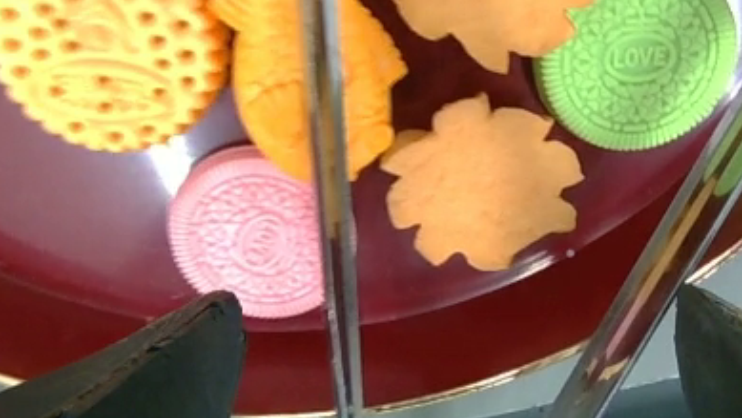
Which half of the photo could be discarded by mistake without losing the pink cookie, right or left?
Right
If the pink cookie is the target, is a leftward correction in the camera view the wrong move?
No
